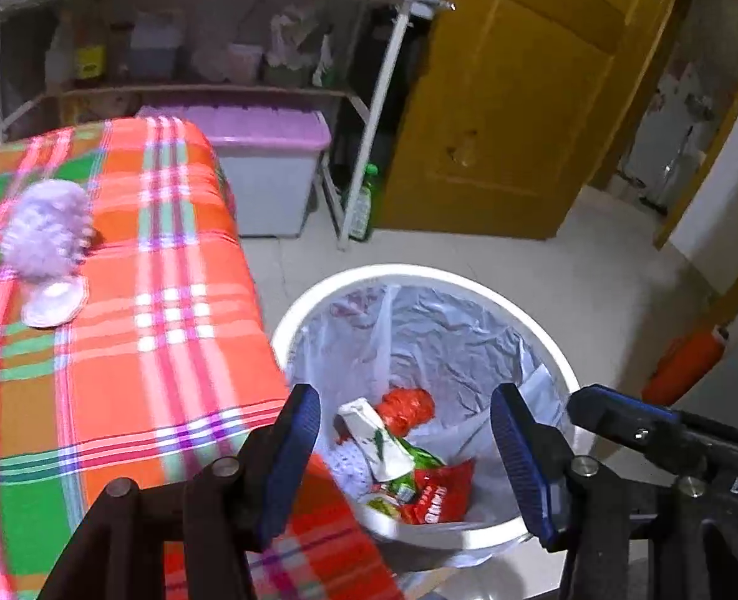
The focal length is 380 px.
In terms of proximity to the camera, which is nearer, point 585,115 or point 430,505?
point 430,505

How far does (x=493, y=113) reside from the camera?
1.014 m

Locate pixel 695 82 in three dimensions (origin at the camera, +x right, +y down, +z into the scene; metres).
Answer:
(2.583, -1.766, 1.845)

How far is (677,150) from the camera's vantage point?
2311mm

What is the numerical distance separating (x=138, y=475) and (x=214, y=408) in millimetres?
50

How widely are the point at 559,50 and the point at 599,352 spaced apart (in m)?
0.968

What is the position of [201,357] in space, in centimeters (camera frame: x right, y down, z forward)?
(-8.5, 2.9, 18.0)

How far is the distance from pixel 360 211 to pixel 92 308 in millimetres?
956

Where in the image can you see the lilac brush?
(47, 235)

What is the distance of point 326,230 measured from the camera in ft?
3.869

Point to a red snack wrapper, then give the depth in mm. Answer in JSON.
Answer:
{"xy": [434, 494], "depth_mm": 329}

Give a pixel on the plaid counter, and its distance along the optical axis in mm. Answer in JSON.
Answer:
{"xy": [175, 328], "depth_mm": 187}

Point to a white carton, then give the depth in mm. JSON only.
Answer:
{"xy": [375, 431], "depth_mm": 361}

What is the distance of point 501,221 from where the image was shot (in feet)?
4.408

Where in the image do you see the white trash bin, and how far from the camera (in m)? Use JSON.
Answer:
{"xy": [349, 285], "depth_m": 0.320}

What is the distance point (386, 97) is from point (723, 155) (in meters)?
2.050

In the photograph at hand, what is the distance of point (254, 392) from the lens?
0.176 meters

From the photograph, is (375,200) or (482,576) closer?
(482,576)

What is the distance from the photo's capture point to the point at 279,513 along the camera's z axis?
0.255 feet

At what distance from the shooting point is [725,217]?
1.503 m

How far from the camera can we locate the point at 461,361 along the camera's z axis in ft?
1.280

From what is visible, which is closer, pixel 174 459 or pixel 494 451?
pixel 174 459
